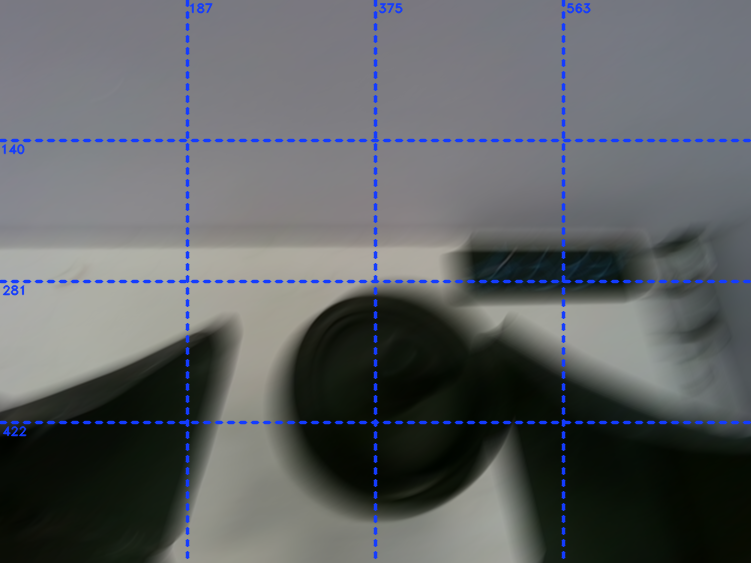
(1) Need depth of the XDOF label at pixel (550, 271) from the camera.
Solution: around 267 mm
